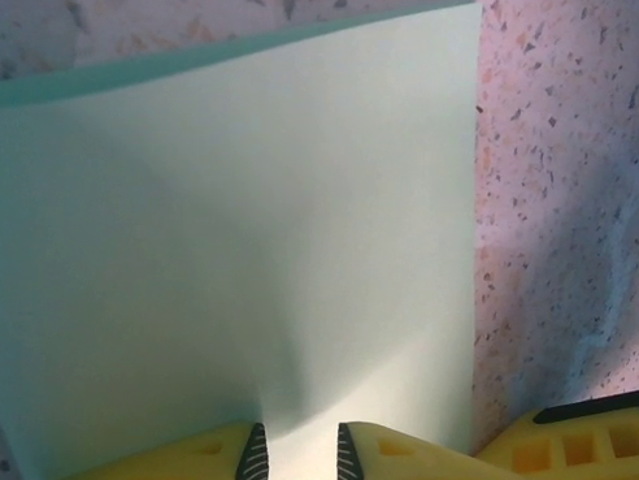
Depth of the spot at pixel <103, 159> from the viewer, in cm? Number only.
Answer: 6.3
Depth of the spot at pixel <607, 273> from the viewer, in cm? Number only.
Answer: 15.5
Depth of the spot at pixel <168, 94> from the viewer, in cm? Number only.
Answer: 6.5
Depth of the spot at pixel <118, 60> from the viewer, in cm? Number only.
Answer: 6.1
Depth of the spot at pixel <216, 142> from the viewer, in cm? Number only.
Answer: 7.1
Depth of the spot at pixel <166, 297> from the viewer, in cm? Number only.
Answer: 7.3
